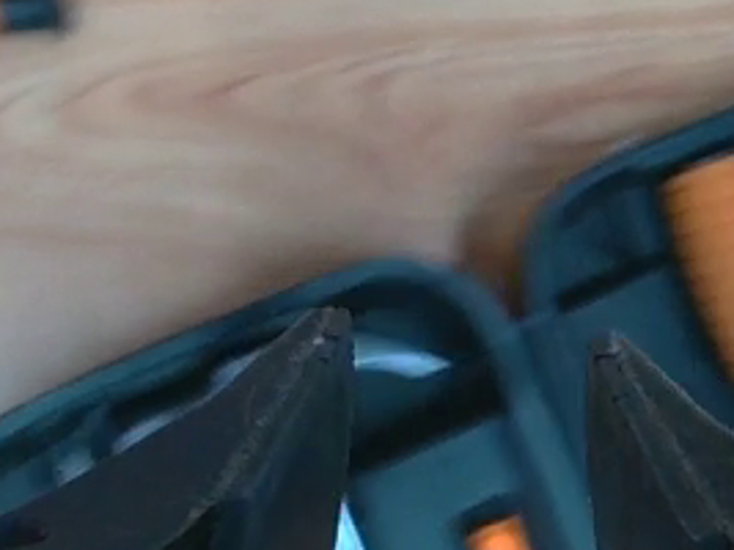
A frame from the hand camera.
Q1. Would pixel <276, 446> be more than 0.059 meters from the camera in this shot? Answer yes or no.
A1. Yes

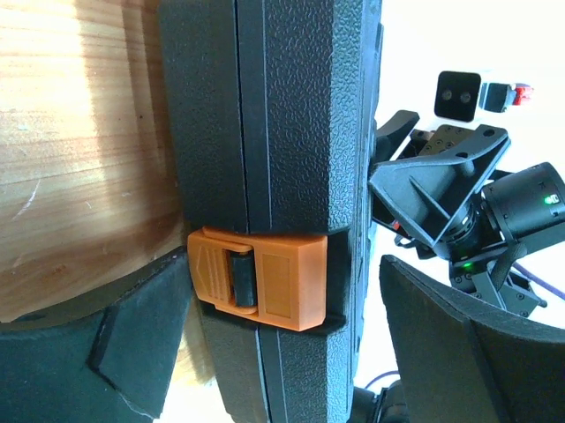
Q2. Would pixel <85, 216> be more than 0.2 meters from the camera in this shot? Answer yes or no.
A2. No

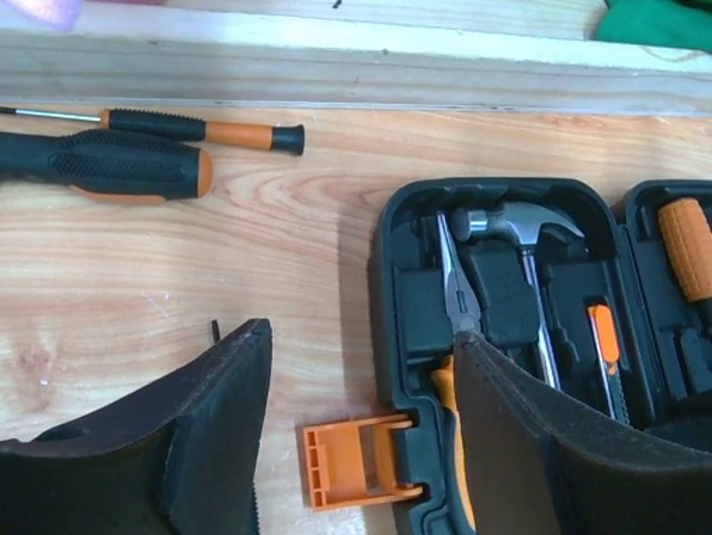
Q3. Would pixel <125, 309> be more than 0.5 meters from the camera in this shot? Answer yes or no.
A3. No

